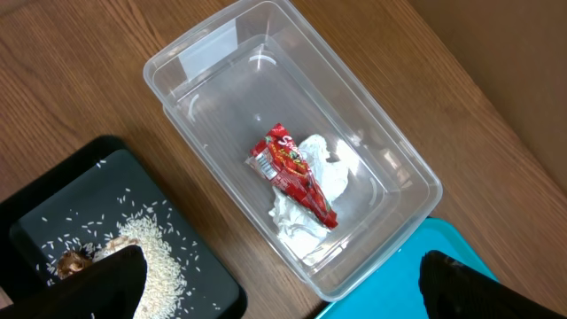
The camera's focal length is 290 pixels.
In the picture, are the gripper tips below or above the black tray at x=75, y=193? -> below
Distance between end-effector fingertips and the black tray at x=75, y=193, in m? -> 0.371
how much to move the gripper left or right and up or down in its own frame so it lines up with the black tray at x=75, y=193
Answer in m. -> left 0.263; down 0.122
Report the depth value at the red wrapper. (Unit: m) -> 0.337
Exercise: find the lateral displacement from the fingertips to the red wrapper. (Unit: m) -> left 0.009
